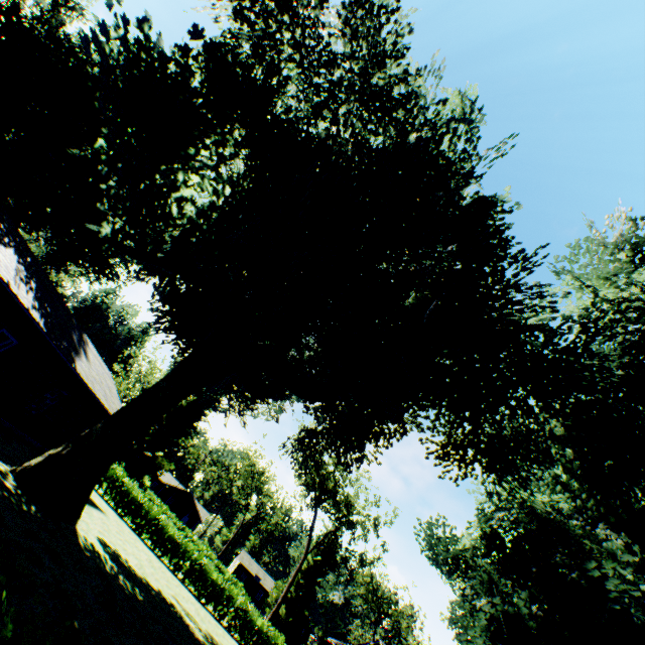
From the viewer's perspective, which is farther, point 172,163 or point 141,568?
point 141,568

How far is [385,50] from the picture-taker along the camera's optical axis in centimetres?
1580

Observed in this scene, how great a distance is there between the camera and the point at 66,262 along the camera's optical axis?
33.2 m

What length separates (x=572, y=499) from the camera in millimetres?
17750

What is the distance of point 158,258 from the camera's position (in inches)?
522

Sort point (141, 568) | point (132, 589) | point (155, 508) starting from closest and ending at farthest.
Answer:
point (132, 589), point (141, 568), point (155, 508)

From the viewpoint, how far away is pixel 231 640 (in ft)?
66.2

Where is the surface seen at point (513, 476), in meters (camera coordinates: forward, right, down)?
(15.92, 9.43, 7.59)

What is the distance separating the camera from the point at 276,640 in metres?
23.0

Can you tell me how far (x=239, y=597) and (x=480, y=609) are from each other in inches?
673

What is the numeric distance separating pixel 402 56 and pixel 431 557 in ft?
111

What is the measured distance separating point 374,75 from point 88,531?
79.0ft

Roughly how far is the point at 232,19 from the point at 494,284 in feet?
57.7

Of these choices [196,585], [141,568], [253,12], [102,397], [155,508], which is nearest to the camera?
[253,12]

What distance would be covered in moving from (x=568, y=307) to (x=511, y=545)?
1668 cm

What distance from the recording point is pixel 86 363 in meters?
18.6

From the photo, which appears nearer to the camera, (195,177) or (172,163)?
(172,163)

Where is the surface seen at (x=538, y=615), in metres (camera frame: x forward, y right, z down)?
(21.70, 14.55, 19.70)

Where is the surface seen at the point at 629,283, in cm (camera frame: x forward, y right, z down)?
(1595, 1518, -192)

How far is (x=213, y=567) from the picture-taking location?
2414 centimetres

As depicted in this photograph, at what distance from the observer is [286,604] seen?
4362cm

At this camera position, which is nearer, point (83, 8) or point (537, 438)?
point (537, 438)

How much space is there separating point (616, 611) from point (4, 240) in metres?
39.1
